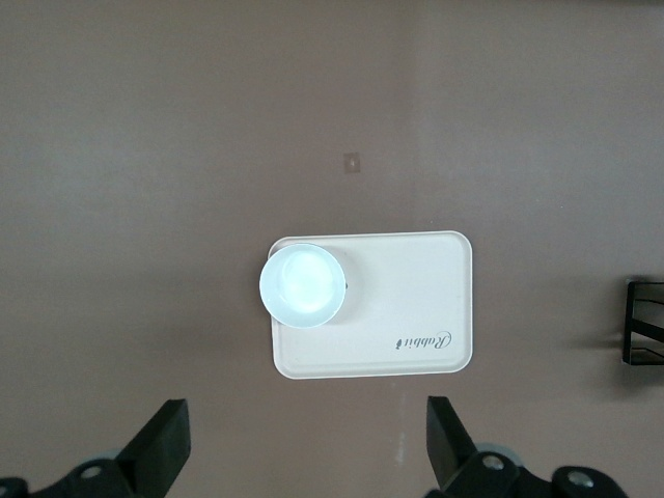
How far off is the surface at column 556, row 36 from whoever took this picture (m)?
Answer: 0.582 m
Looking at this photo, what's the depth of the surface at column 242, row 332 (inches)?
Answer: 24.4 in
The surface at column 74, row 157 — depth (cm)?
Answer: 59.1 cm
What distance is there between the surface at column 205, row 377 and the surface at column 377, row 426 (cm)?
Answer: 28.1 cm
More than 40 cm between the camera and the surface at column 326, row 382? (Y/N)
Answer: Y
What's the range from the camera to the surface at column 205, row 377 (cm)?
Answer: 62.5 cm
